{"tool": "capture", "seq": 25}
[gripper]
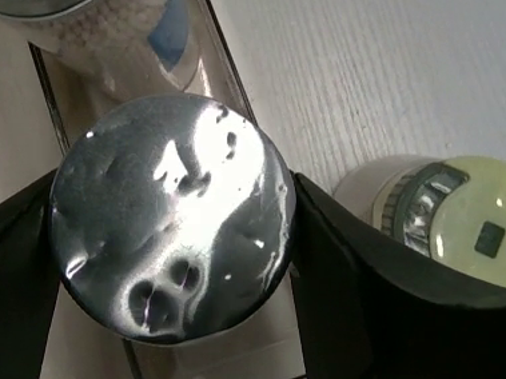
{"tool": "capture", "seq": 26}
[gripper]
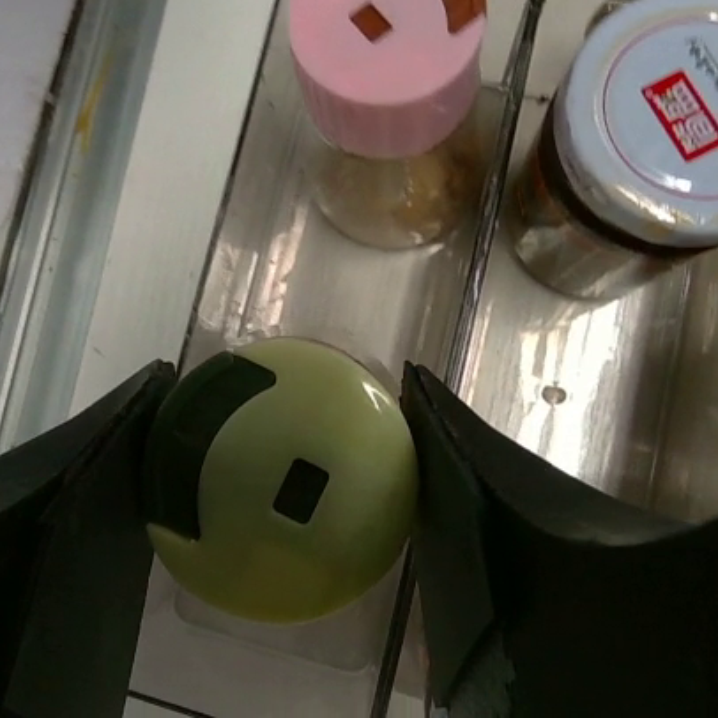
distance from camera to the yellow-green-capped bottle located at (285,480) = 11.1 centimetres.
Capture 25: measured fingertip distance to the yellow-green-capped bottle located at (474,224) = 8.6 centimetres.
